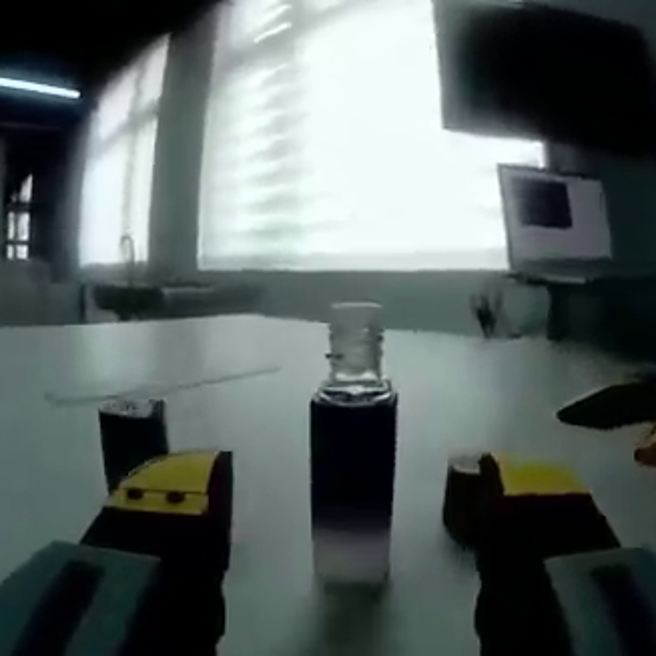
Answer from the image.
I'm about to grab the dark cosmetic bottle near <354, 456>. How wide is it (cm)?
approximately 3.0 cm
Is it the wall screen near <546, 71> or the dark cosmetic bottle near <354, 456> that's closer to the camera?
the dark cosmetic bottle
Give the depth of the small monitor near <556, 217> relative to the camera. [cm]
approximately 88.7 cm
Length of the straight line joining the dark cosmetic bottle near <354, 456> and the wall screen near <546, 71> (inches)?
approximately 38.9 in
